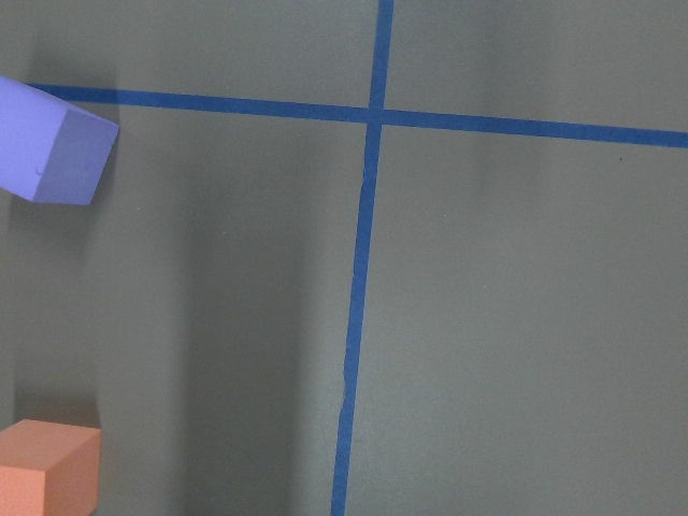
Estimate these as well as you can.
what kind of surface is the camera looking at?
Plain grey, flat surface
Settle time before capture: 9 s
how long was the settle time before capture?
The settle time before capture was 9 s.
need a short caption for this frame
Wrist camera view of a taped workspace
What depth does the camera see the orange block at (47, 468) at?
about 12.1 in
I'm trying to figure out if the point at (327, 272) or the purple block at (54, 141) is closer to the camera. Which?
the purple block at (54, 141)
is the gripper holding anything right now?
No gripper is visible in the frame, and nothing in view is being held.
